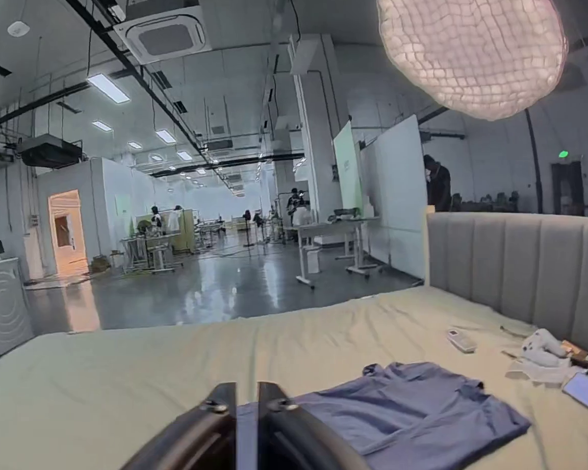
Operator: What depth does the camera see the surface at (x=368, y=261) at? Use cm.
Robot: 458 cm
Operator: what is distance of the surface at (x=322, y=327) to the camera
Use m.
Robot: 1.03 m
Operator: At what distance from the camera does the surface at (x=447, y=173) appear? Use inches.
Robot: 166 in
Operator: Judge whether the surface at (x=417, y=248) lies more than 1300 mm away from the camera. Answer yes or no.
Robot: yes
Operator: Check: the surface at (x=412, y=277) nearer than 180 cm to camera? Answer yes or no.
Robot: no
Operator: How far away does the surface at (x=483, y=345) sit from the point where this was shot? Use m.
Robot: 0.71 m
